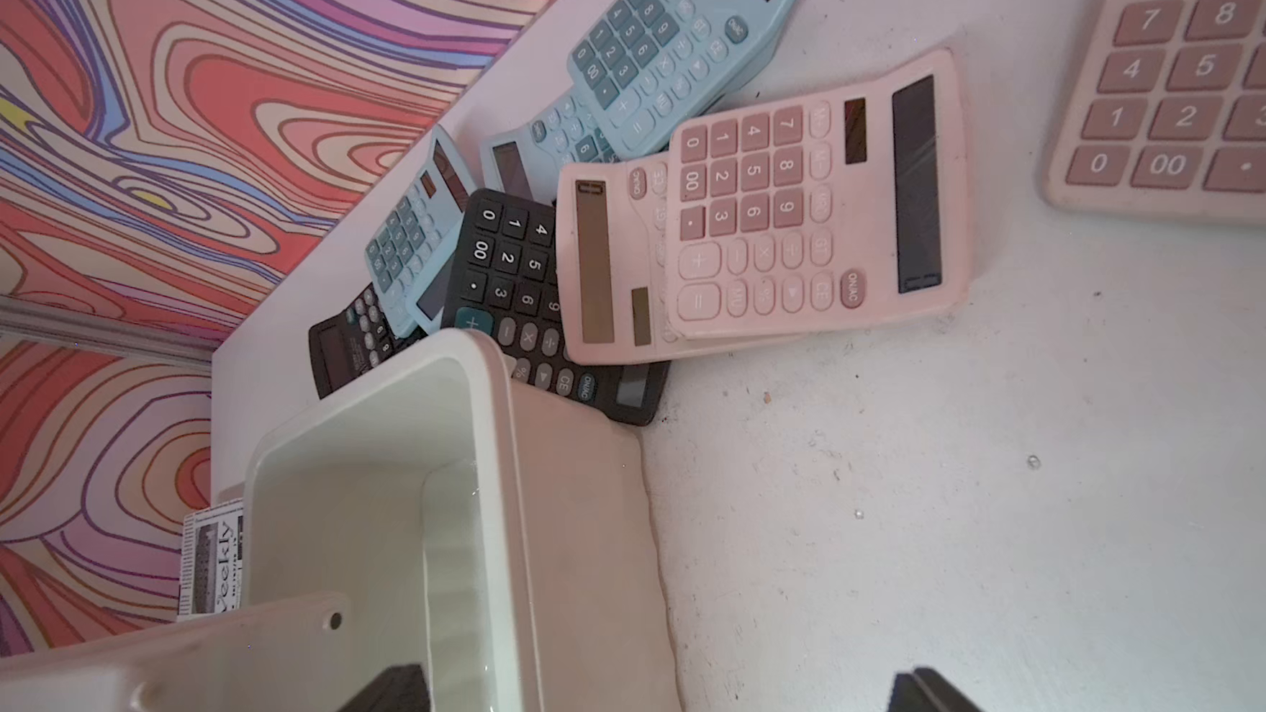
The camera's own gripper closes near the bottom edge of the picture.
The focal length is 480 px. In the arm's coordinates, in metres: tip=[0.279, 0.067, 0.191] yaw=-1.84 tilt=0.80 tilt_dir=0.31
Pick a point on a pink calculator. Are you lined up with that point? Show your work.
Pink calculator: at (817, 190)
Where the gripper would land if lowered straight down: (843, 587)
Gap right in the image: about 0.004 m
Gap up in the image: about 0.187 m
Image right, in the arm's axes = (cos(yaw), sin(yaw)) = (cos(-1.84), sin(-1.84)) = (-0.266, -0.964)
Image up, in the arm's axes = (-sin(yaw), cos(yaw)) = (0.964, -0.266)
Move = gap right * image right + gap up * image up = 0.004 * (-0.266, -0.964) + 0.187 * (0.964, -0.266) = (0.179, -0.054) m
Target = tip + move = (0.279, 0.067) + (0.179, -0.054) = (0.458, 0.013) m
Distance to move = sqrt(0.179^2 + (-0.054)^2) = 0.187 m
Lined up (within 0.02 m)? 0.187 >= 0.02, so no
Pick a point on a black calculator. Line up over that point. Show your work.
Black calculator: at (501, 289)
Where the gripper would land if lowered straight down: (843, 587)
Gap right in the image: about -0.189 m
Gap up in the image: about 0.167 m
Image right, in the arm's axes = (cos(yaw), sin(yaw)) = (cos(-1.84), sin(-1.84)) = (-0.266, -0.964)
Image up, in the arm's axes = (-sin(yaw), cos(yaw)) = (0.964, -0.266)
Move = gap right * image right + gap up * image up = -0.189 * (-0.266, -0.964) + 0.167 * (0.964, -0.266) = (0.211, 0.138) m
Target = tip + move = (0.279, 0.067) + (0.211, 0.138) = (0.490, 0.205) m
Distance to move = sqrt(0.211^2 + 0.138^2) = 0.252 m
Lined up already (within 0.02 m)? 0.252 >= 0.02, so no
